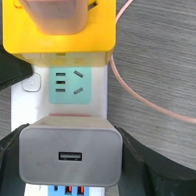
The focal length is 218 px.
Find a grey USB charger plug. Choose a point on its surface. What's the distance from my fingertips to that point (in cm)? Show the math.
Where the fingertips would meet: pixel (72, 132), depth ≈ 14.9 cm
Grey USB charger plug: pixel (70, 155), depth ≈ 10.9 cm
Ahead = object depth - fingertip depth = 10.9 - 14.9 = -4.0 cm
Right of the fingertips ≈ 0.0 cm
Down from the fingertips ≈ 0.7 cm
Distance = sqrt(ahead^2 + right^2 + down^2) = sqrt((-4.0)^2 + 0.0^2 + 0.7^2) = 4.1 cm
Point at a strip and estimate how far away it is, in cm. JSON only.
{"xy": [99, 112], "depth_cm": 16.5}
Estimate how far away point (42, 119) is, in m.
0.142
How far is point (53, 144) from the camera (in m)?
0.109
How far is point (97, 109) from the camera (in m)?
0.164
